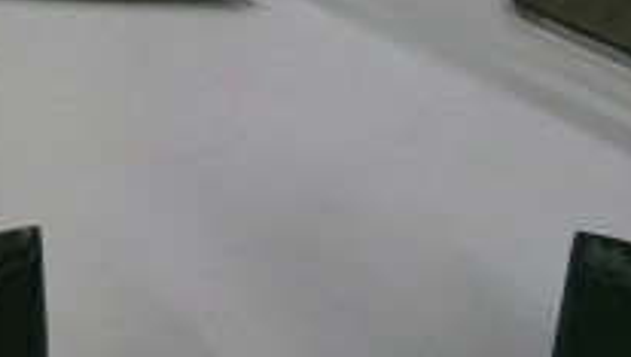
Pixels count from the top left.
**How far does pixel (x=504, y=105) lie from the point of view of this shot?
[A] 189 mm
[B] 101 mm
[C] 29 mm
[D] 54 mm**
[A]

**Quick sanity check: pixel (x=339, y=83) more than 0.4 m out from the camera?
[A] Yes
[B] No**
[B]

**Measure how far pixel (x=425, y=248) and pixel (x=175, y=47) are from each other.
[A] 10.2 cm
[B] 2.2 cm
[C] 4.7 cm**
[A]

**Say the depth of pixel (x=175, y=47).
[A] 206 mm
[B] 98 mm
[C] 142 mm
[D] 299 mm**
[A]

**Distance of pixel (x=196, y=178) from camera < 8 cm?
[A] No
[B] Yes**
[A]

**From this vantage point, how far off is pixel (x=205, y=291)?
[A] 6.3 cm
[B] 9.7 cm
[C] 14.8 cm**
[C]

